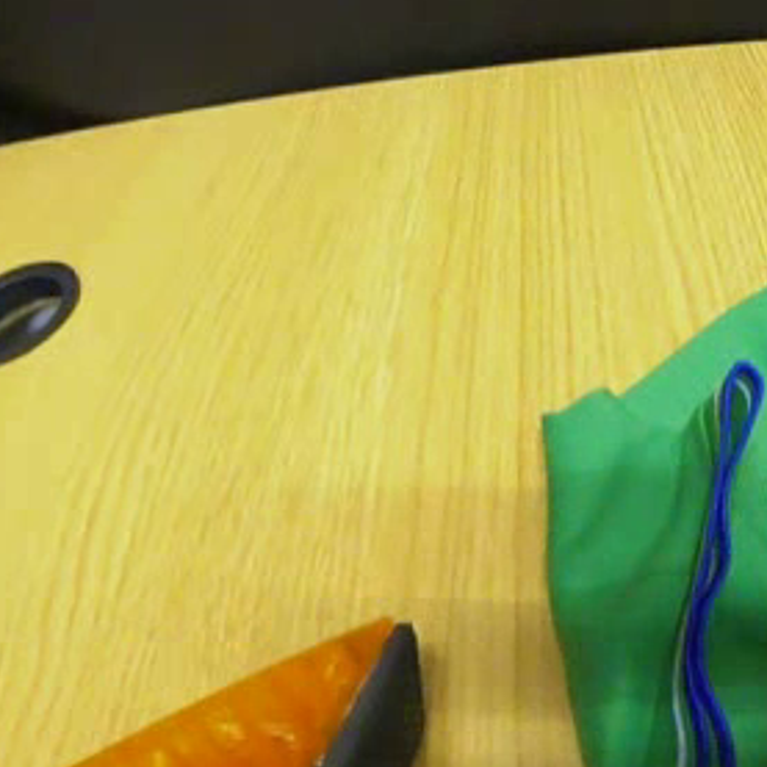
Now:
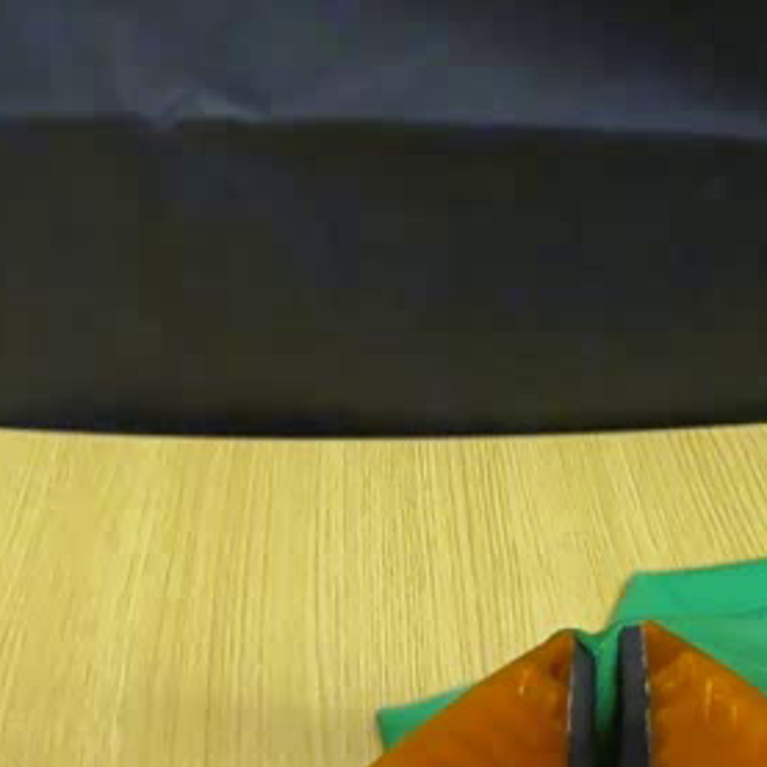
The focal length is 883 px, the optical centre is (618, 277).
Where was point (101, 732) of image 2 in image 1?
[356, 357]
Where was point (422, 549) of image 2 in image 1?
out of view
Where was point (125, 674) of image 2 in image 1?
[399, 288]
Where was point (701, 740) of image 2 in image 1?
on the gripper
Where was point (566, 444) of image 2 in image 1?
out of view
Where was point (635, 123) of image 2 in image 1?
out of view
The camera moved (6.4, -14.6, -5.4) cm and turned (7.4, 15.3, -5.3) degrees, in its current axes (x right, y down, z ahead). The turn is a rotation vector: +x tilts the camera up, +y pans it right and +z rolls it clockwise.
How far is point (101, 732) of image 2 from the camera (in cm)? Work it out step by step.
Same point in image 1: (356, 357)
Lens distortion: too large to triangulate
Depth ≈ 23.8 cm
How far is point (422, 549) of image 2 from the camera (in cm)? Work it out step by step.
Same point in image 1: out of view, so can't triangulate
Depth ≈ 35.5 cm
